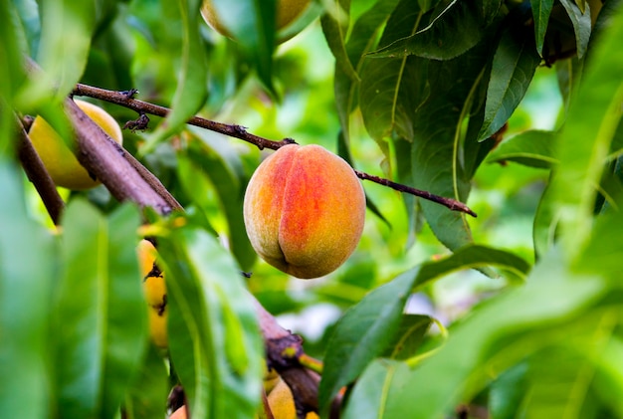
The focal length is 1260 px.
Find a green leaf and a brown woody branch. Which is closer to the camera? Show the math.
Green leaf: at (388, 314), depth: about 53.0 cm
Brown woody branch: at (249, 137), depth: about 64.6 cm
Comparison: 53.0 < 64.6
Closer to the camera: green leaf
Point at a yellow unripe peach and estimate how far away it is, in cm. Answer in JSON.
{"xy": [305, 210], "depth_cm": 66.3}
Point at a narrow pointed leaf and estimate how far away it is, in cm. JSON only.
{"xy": [587, 140], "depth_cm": 44.6}
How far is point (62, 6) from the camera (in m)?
0.457
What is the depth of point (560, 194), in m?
0.445
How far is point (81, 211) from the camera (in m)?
0.473
